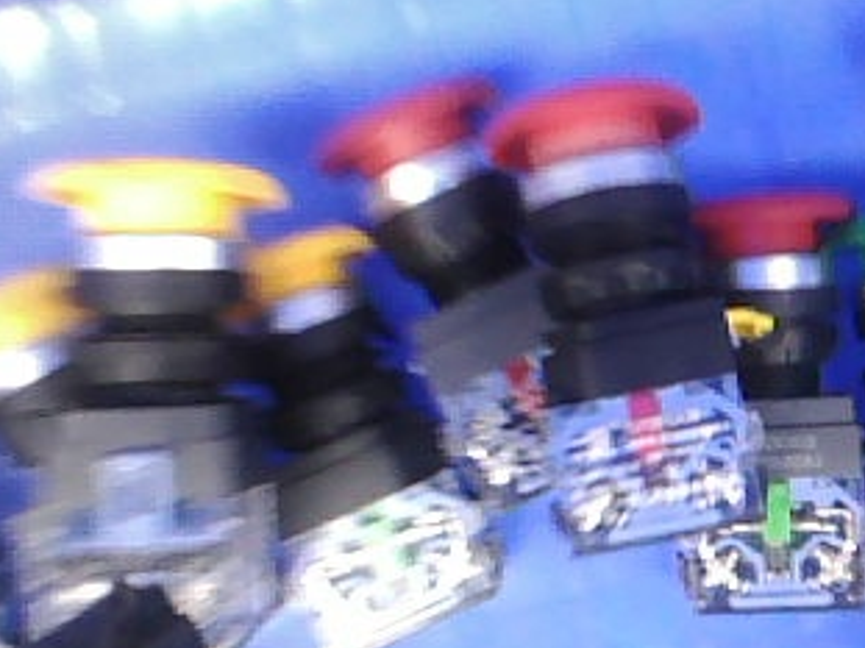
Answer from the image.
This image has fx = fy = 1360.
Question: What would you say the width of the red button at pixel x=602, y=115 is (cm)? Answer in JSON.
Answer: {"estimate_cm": 1.1}

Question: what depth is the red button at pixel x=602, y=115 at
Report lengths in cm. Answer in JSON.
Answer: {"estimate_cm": 23.0}

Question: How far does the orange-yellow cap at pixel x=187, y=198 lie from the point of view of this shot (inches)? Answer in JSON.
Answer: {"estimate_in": 8.6}

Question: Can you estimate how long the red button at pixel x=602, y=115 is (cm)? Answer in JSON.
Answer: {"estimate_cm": 3.5}

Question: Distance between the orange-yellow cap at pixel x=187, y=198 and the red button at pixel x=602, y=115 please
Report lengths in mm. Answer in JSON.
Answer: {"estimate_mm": 69}

